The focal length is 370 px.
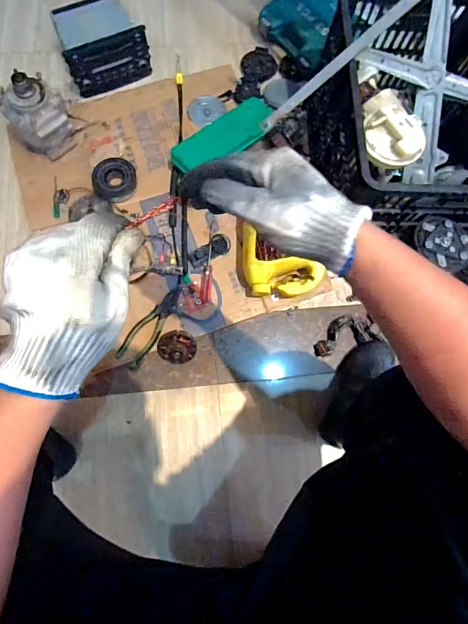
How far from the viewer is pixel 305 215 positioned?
10.96 inches

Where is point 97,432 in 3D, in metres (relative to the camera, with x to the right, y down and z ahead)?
(-0.280, 0.248, 0.750)

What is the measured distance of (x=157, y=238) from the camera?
0.864 m

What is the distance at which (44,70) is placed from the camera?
98.8 cm

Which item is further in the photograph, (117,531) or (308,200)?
(117,531)

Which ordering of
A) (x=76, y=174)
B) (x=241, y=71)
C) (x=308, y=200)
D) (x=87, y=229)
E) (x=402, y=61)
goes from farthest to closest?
(x=241, y=71), (x=76, y=174), (x=402, y=61), (x=308, y=200), (x=87, y=229)

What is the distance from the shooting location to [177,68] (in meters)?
1.008

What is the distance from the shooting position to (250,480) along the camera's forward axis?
29.97 inches

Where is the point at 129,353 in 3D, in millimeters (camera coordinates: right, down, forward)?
(-225, 89, 782)

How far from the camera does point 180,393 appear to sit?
78.9 cm

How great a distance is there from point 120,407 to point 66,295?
609 mm

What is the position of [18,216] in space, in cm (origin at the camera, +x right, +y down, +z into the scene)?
(-53.6, -23.6, 87.7)

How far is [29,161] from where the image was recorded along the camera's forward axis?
2.995ft

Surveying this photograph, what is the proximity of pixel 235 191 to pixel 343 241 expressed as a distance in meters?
0.094

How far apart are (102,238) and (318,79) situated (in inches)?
27.22

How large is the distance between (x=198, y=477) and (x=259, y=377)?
0.785 ft

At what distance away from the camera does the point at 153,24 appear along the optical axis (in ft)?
3.416

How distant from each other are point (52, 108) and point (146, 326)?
558 mm

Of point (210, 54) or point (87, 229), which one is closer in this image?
point (87, 229)

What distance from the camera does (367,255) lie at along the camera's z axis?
0.283 meters

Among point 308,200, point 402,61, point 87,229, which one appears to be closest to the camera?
point 87,229

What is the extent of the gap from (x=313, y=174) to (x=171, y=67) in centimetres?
95.3
